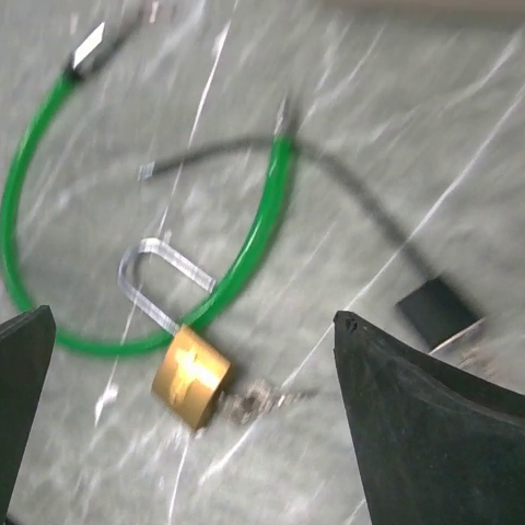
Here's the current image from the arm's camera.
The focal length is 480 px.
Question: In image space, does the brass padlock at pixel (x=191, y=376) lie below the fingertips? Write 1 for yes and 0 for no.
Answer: 1

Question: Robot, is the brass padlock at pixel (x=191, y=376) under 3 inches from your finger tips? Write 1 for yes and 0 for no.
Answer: 0

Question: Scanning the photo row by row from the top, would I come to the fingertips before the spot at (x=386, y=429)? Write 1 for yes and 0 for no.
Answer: 1

